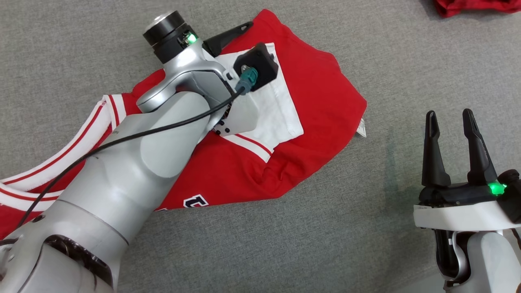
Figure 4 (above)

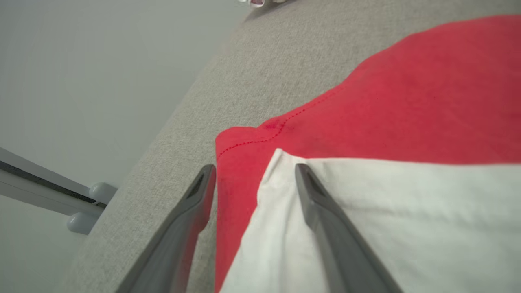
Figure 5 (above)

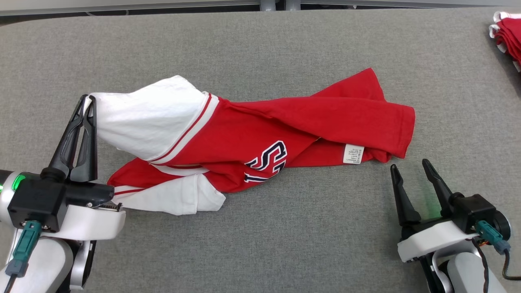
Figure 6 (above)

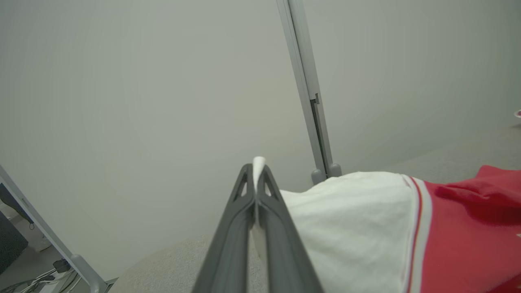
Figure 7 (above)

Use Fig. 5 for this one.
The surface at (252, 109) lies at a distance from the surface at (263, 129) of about 1 inch.
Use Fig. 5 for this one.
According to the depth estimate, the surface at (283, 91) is 6 inches from the camera.
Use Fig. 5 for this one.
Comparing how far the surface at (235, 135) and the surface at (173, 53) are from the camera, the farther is the surface at (173, 53).
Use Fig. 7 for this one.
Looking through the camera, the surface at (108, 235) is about 28 inches away.
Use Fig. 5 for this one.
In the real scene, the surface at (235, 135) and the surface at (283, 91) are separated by 2 inches, point to point.
